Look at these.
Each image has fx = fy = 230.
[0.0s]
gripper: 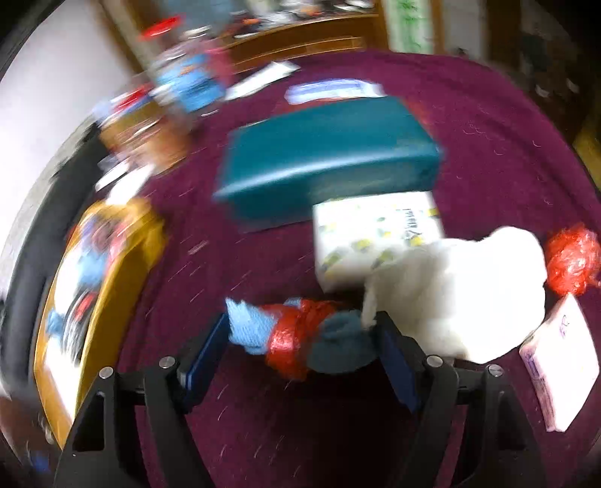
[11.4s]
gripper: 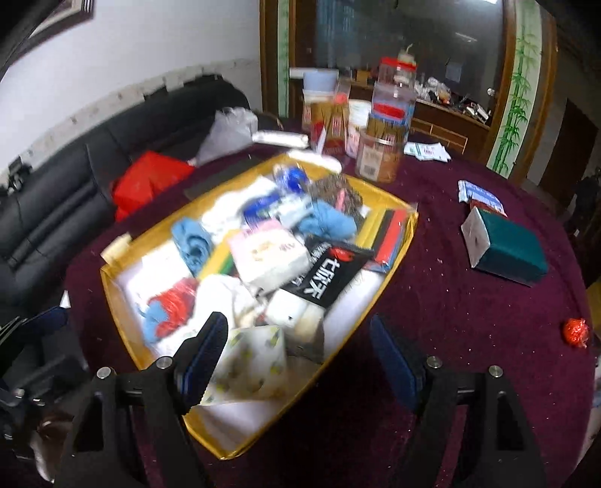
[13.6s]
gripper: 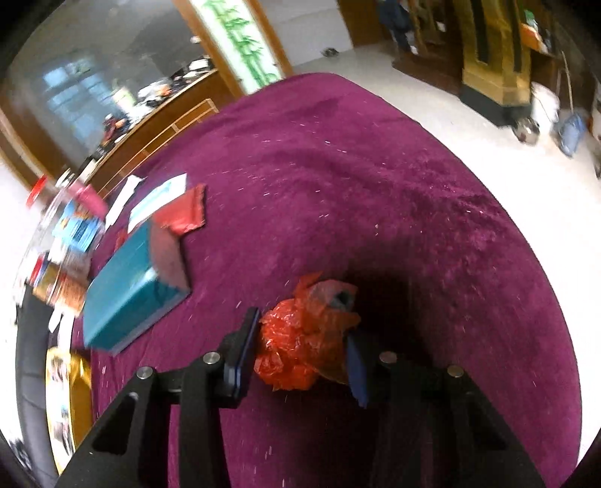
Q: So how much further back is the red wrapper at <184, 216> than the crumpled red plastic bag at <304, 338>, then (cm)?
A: By about 14.5 centimeters.
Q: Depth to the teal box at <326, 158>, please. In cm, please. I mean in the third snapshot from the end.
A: I'd say 11.9 centimeters.
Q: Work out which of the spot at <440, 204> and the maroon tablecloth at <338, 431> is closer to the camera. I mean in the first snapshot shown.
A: The maroon tablecloth at <338, 431> is closer to the camera.
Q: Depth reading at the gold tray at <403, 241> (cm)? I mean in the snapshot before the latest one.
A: Estimated at 23.0 centimeters.
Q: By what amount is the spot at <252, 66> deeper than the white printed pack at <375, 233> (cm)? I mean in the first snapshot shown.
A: The spot at <252, 66> is farther by 26.8 centimeters.
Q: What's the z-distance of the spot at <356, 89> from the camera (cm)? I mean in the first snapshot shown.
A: Roughly 24.5 centimeters from the viewpoint.
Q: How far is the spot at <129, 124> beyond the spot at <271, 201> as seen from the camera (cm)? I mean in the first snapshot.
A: Something like 6.7 centimeters.
